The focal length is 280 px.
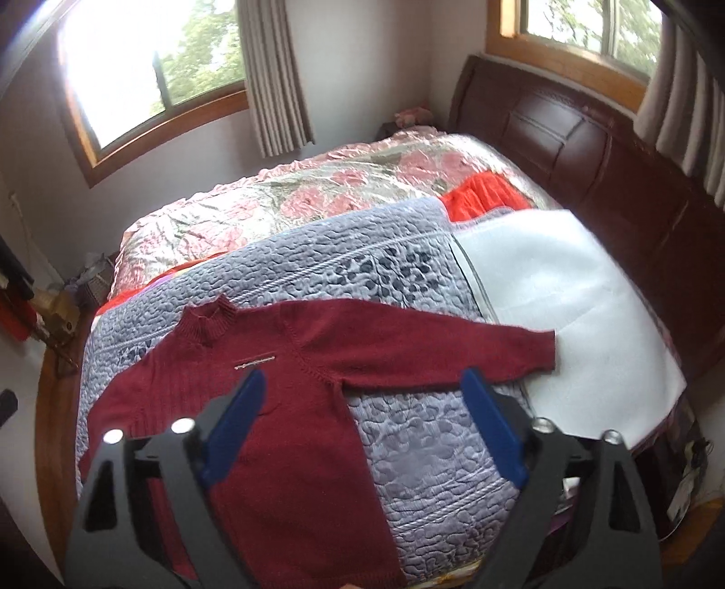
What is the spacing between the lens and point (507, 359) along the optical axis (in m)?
0.441

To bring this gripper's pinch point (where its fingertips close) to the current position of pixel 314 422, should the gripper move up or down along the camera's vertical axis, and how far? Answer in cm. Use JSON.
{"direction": "down", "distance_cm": 15.3}

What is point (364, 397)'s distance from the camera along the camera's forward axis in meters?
0.412

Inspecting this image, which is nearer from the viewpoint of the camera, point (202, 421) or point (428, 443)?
point (202, 421)

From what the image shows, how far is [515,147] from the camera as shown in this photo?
3.278 feet

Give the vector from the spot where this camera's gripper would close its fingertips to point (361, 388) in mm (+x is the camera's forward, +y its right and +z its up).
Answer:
(290, -6, -107)

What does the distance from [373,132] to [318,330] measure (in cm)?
182.0

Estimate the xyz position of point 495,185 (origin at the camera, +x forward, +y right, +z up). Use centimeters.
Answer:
(81.8, 44.4, 37.8)

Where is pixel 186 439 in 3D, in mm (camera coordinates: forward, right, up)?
(69, -58, -47)

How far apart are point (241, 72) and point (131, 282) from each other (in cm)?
142.3

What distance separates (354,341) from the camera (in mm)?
461

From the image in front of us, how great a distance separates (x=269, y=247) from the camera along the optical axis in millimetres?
575

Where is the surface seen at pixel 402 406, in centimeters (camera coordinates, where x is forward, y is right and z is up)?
(40.0, 5.8, -16.6)

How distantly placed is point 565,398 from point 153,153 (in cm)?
229.2

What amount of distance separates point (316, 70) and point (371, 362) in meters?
1.781

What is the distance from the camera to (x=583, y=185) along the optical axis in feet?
2.399

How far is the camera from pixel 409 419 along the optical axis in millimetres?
389

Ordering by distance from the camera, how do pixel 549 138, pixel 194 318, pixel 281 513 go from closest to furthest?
pixel 281 513 < pixel 194 318 < pixel 549 138

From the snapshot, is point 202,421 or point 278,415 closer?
point 202,421

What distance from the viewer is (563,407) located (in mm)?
372

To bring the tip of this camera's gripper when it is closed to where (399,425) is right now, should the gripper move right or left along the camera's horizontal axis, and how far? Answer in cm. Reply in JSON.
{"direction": "right", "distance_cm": 5.2}

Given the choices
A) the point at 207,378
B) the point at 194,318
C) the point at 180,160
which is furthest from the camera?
the point at 180,160

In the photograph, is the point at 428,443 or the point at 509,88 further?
the point at 509,88

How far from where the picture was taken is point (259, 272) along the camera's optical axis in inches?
21.62

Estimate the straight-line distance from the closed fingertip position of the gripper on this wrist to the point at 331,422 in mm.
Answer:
302

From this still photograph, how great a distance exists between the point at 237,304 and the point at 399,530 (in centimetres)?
50.2

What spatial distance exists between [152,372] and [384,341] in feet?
1.630
